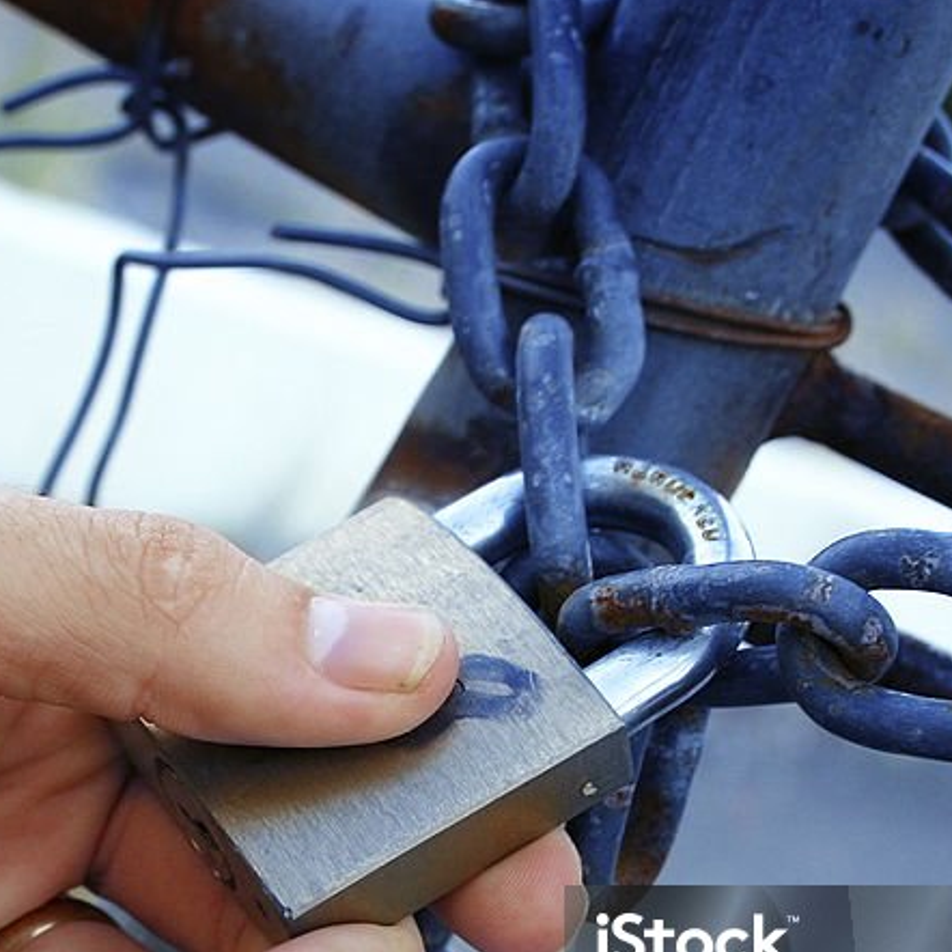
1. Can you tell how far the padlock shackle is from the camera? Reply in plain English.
It's about 32.8cm away.
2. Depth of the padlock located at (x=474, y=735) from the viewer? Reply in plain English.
The depth is 32.0cm.
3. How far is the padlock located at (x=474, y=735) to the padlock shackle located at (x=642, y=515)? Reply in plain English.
I get 3.1cm.
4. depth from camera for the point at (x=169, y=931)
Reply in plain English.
I'd estimate 37.0cm.
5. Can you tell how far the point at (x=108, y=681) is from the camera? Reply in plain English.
Roughly 33.7cm from the viewpoint.
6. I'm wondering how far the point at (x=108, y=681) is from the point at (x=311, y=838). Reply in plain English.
Somewhere around 3.3cm.
